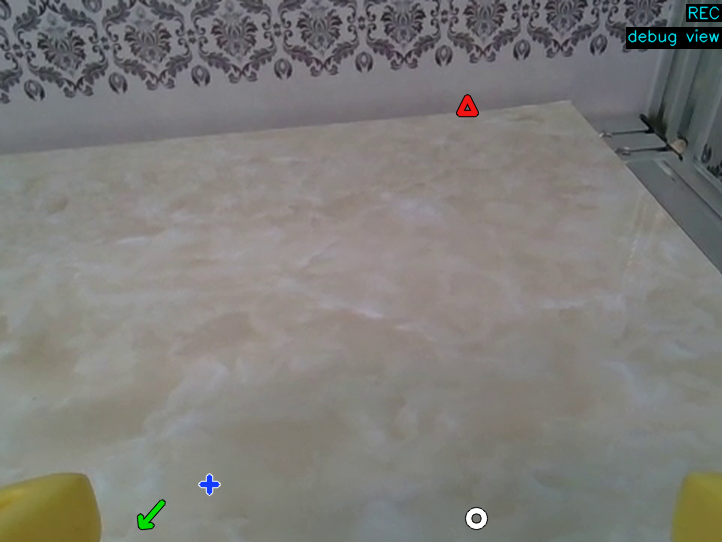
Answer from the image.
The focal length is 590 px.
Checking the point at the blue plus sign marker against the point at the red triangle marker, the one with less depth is the point at the blue plus sign marker.
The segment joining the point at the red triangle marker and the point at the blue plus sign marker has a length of 32.2 cm.
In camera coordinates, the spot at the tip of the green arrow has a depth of 21.1 cm.
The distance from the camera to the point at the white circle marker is 20.7 cm.
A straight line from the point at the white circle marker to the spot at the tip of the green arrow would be 11.9 cm long.
